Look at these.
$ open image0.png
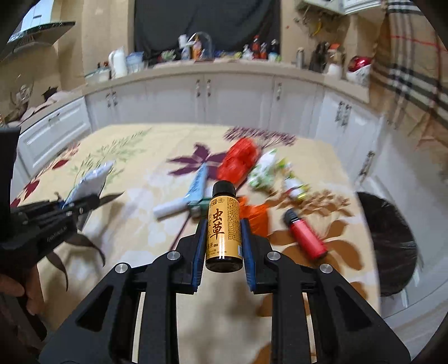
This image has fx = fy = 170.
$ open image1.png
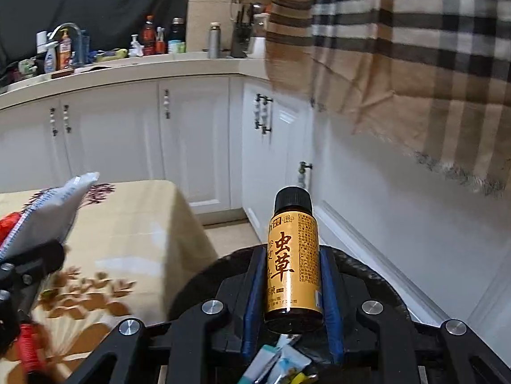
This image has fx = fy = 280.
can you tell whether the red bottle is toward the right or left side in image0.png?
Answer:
right
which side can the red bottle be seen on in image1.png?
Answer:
left
